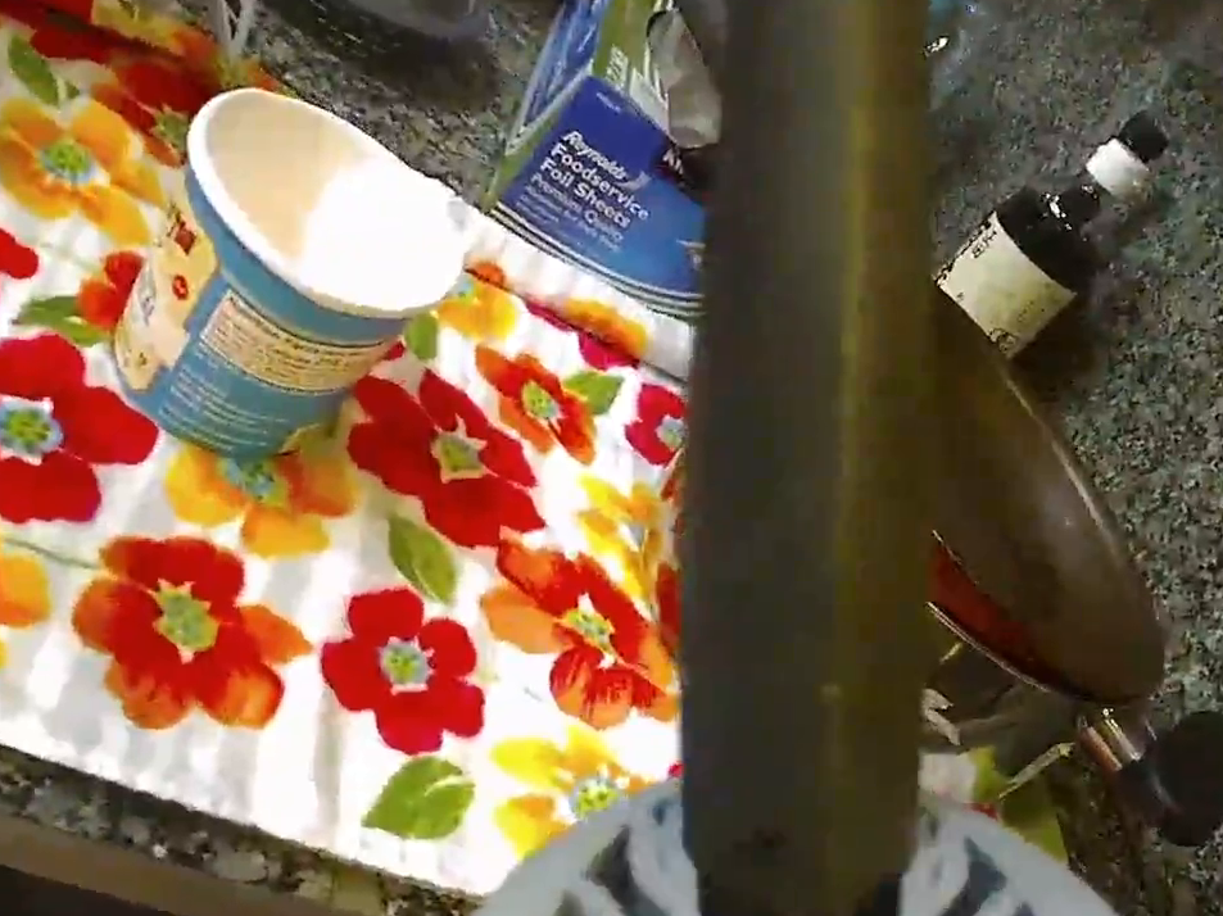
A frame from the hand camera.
Any idea how wide the cup located at (x=261, y=267) is, in millimeters?

Somewhere near 73 mm.

real length of the cup located at (x=261, y=267), in millimeters?

It comes to about 113 mm.

